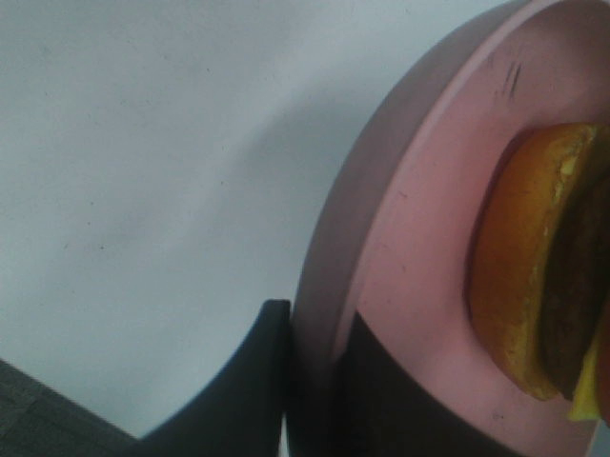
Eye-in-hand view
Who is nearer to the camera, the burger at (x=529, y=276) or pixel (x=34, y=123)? The burger at (x=529, y=276).
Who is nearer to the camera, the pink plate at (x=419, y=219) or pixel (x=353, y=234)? Pixel (x=353, y=234).
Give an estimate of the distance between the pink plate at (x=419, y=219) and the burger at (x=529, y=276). 3.9 centimetres.
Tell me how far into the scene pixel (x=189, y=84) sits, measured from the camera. 26.3 centimetres.
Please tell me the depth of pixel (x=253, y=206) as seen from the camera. 30.1 centimetres.
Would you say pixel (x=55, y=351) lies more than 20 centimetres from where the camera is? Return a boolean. True
